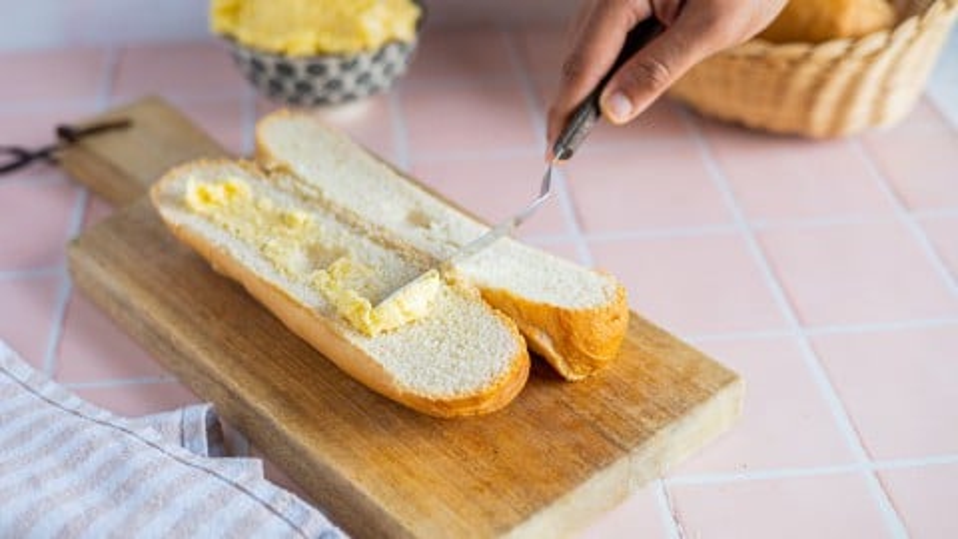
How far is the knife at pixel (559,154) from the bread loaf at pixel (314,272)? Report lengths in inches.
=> About 5.3 inches.
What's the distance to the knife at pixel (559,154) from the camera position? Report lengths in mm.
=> Close to 937 millimeters.
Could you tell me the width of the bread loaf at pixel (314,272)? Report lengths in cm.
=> Looks like 8.2 centimeters.
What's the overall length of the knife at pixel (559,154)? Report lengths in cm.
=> I'd put the knife at pixel (559,154) at 19.4 centimeters.
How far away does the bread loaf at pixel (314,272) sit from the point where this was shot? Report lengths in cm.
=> I'd estimate 95.3 centimeters.
